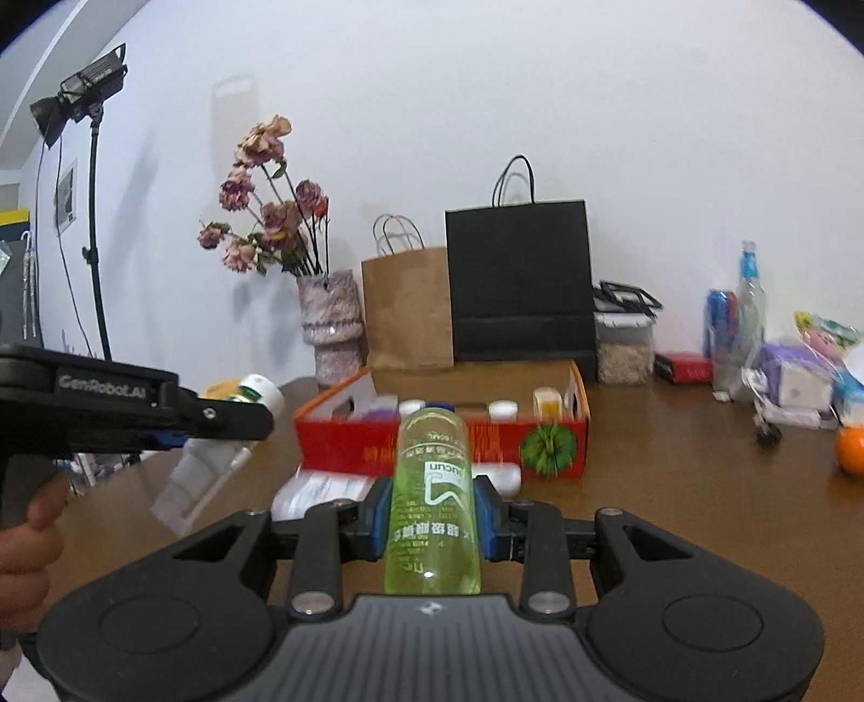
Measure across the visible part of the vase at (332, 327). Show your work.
Actual span: about 12.8 cm
Endpoints: (303, 332), (362, 324)
Span in pixels = sqrt((362 - 303)^2 + (332 - 324)^2) = 60 px
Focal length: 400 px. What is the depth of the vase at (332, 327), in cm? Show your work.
Distance = focal length * actual span / span in pixels = 400 * 12.8 / 60 = 85.3 cm
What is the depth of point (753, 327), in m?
0.58
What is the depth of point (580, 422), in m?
0.36
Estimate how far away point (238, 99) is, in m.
0.82
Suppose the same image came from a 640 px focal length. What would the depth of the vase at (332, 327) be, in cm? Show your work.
Distance = focal length * actual span / span in pixels = 640 * 12.8 / 60 = 136.5 cm
